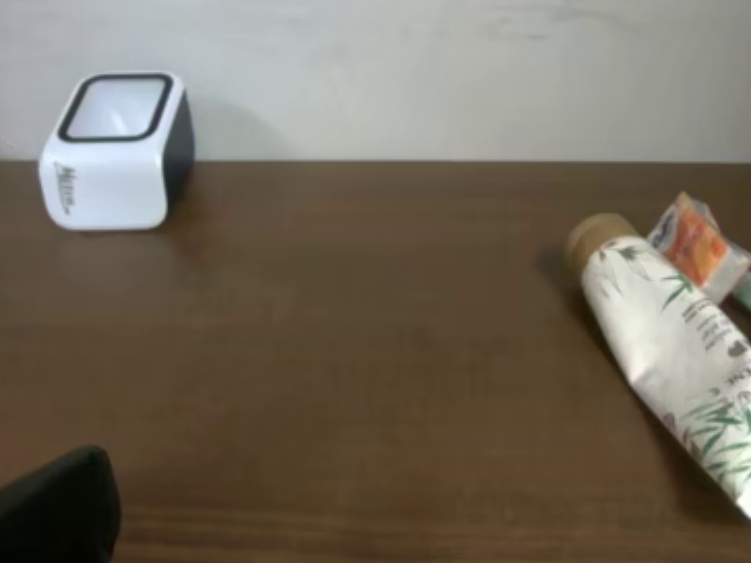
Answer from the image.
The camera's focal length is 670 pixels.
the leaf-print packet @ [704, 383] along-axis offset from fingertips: 7.6 inches.
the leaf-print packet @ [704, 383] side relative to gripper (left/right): Right.
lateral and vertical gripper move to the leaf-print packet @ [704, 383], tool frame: 4.8 inches right, 4.9 inches down.
